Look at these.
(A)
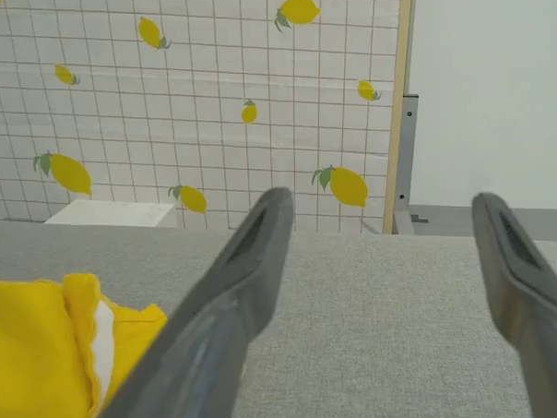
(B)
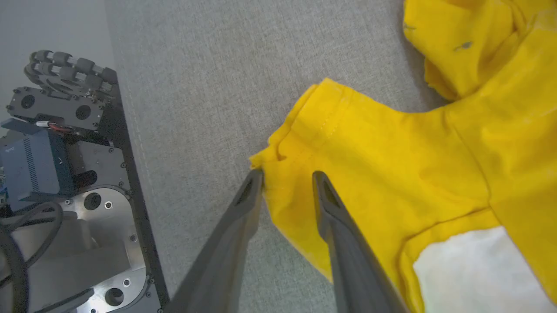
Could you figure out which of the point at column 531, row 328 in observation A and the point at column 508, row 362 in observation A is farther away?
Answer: point at column 508, row 362 in observation A
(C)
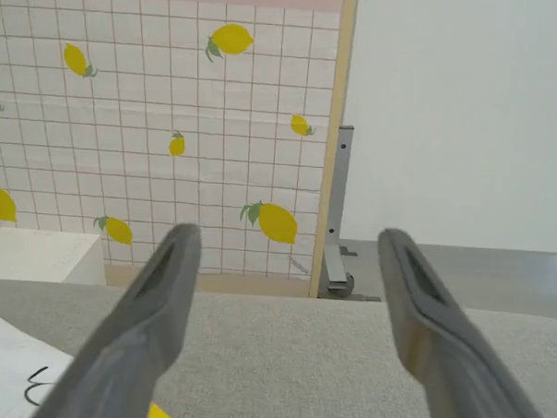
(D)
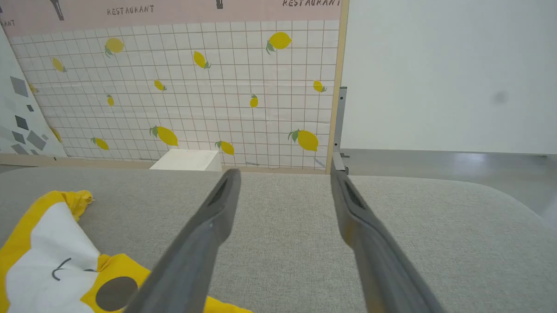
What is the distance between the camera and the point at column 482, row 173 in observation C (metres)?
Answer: 1.012
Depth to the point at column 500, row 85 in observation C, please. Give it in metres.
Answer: 0.923
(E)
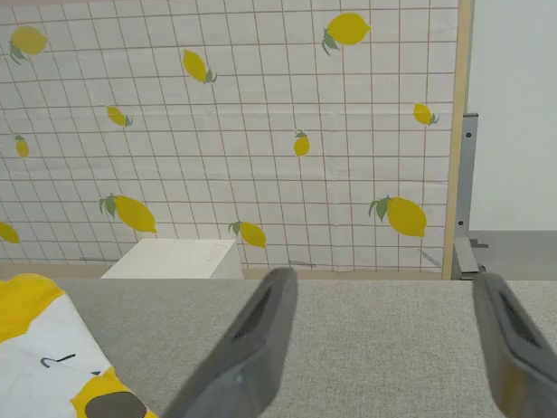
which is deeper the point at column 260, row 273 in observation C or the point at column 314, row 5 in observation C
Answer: point at column 260, row 273 in observation C
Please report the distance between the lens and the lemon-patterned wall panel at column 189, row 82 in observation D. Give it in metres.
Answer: 0.820
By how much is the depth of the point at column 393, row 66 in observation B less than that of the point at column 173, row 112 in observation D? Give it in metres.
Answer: 0.761
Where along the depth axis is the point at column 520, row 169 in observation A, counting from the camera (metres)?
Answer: 0.999
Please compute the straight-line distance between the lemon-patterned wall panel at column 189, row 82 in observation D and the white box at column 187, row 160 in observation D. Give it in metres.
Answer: 0.293
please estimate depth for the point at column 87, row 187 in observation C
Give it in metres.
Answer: 0.898
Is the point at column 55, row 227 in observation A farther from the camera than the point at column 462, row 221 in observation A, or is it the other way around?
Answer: point at column 462, row 221 in observation A
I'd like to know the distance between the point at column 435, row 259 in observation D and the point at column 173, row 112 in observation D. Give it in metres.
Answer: 0.908
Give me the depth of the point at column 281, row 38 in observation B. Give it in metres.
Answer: 0.125
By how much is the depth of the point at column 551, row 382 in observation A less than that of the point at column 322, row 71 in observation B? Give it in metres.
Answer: 0.061
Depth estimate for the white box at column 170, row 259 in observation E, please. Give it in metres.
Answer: 0.963
